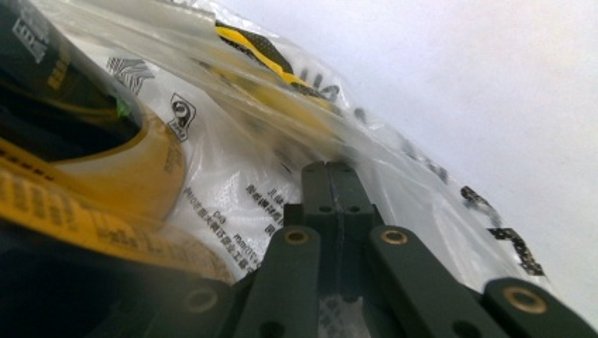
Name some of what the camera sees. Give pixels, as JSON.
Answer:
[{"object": "printed film", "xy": [233, 162]}]

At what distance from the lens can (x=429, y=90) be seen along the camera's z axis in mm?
132

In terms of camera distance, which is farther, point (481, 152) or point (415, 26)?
point (415, 26)

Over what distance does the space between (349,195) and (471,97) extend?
0.08 meters

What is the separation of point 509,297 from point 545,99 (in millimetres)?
103

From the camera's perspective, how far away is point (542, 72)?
12.7 centimetres

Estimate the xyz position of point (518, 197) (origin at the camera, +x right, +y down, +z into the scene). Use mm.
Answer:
(77, 10, 106)

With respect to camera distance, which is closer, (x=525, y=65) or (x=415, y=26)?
(x=525, y=65)

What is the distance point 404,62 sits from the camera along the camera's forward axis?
0.14m

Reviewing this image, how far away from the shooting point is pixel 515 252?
8.6 centimetres

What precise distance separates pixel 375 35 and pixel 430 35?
1.01 inches

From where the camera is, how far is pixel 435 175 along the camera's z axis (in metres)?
0.09

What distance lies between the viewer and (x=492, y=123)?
0.12 metres

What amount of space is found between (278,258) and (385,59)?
115 mm

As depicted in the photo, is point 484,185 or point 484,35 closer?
point 484,185

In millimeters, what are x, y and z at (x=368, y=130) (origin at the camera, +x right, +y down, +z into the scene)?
(24, -13, 107)

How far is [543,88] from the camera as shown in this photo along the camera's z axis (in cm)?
12.3

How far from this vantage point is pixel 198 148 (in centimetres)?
11.3
